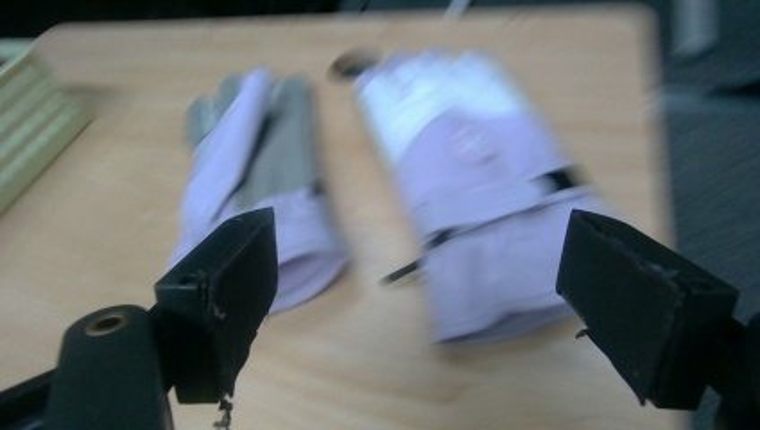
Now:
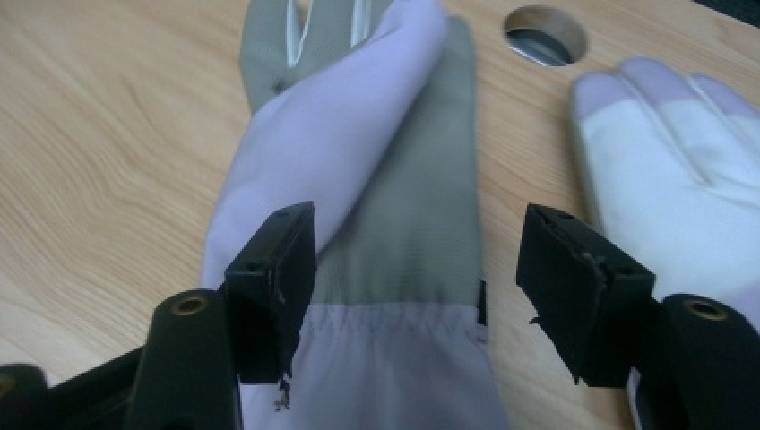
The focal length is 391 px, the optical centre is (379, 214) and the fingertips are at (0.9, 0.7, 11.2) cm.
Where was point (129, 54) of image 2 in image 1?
[137, 159]
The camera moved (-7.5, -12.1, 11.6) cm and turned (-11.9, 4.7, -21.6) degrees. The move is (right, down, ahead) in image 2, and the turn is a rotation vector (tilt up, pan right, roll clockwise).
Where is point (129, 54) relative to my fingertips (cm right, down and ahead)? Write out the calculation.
Same point in image 1: (137, 159)
Lens distortion: small
Corrected for the turn = (137, 159) rotated by (11.9, -4.7, 21.6) degrees = (128, -38)
Shift in y = -38 - 54 = -92 px
Pixels from centre = -38 - 214 = -252 px
Depth = (focal length * move down - pixels from centre * move ahead) / shift = (391 * (-12.1) - (-252) * 11.6) / (-92) = (-4731.1 - (-2923.2)) / (-92) = -1807.9 / (-92) = 19.7 cm
Right of the camera ≈ -12.7 cm
Down from the camera ≈ -8.2 cm
From the fingertips = (right, down, depth) - fingertips = (-12.7, -8.2, 19.7) - (0.9, 0.7, 11.2) = (-13.6, -8.9, 8.5) cm
If I closed now, would that point be between the fingertips? no
